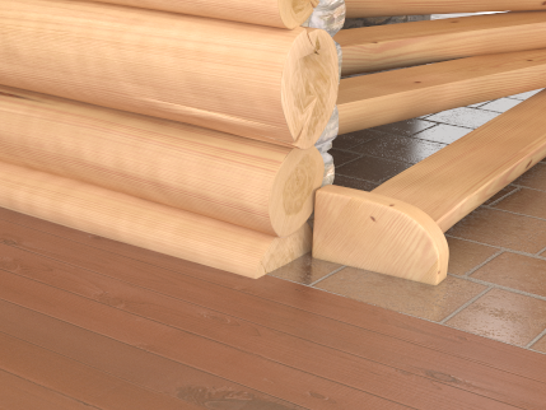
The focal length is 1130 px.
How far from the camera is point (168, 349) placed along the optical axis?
3.52m

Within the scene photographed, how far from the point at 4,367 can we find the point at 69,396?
283 mm

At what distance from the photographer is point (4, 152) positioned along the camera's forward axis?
4.80m

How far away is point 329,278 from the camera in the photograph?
414 cm

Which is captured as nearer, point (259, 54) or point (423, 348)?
point (423, 348)

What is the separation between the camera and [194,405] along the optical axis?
3.18 metres

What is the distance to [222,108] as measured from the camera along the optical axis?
4.03m

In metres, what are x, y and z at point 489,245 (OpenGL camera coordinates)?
(0.85, -0.16, -4.53)

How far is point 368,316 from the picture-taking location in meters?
3.82

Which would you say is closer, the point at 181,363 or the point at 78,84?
the point at 181,363

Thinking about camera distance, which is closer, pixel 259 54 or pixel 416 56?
pixel 259 54

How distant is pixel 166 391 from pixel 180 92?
1.27 meters

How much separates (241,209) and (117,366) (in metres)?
0.92

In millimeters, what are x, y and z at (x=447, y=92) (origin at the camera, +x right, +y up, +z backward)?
(786, 504, -5237)

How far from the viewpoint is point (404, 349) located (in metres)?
3.59

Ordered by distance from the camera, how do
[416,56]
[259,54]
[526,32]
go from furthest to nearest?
[526,32], [416,56], [259,54]

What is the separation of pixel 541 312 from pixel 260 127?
1160 millimetres

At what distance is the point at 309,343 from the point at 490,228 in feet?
4.59

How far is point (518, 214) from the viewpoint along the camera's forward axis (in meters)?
4.90

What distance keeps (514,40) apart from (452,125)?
559 mm

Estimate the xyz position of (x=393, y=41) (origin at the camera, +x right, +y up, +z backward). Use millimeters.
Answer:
(575, 777, -5545)

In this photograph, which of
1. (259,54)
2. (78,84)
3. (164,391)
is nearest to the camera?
(164,391)

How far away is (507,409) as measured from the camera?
10.6 feet
